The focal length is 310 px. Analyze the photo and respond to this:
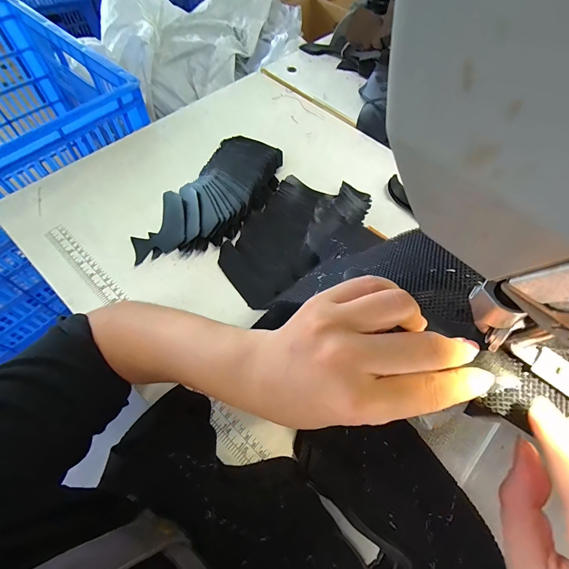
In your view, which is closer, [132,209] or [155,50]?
[132,209]

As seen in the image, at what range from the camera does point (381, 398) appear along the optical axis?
0.134 metres

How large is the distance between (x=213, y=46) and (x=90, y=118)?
15.34 inches

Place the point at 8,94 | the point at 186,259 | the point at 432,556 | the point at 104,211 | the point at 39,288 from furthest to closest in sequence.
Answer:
the point at 8,94, the point at 39,288, the point at 104,211, the point at 186,259, the point at 432,556

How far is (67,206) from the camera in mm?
450

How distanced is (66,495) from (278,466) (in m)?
0.174

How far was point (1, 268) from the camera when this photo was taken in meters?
0.571

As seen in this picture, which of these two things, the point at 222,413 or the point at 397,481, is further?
the point at 222,413

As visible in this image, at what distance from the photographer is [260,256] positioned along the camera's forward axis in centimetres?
40.5

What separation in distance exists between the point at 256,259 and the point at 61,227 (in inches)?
10.70

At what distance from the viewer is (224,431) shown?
31.7cm

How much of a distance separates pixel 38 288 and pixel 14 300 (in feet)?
0.150

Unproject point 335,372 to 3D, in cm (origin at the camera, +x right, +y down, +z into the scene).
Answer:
(2.3, 3.9, 13.8)

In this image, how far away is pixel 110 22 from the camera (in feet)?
2.423

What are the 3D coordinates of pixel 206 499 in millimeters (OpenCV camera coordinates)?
(-70, 192, 276)

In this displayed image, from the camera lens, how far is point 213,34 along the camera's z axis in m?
0.716

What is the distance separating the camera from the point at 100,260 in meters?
0.410

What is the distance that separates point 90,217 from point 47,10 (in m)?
1.597

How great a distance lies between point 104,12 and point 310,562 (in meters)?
1.094

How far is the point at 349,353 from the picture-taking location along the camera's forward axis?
139 millimetres

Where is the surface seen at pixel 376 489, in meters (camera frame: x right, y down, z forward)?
(0.085, 0.188, 0.283)

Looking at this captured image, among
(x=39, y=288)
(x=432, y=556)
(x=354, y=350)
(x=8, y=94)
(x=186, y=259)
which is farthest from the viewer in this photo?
(x=8, y=94)

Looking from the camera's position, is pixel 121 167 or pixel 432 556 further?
pixel 121 167
